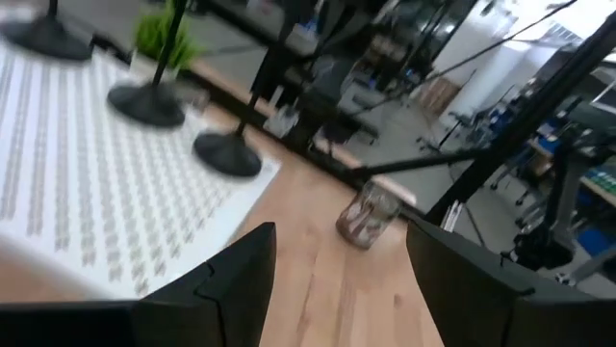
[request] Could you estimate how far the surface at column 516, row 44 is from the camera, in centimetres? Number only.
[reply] 467.4
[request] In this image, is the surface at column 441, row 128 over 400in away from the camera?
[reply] no
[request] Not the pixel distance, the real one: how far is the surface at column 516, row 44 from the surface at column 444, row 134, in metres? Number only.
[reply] 1.650
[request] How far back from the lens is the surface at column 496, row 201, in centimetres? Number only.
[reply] 436.9
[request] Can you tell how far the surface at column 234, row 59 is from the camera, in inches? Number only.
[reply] 129.6
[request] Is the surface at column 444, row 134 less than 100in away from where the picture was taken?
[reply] no
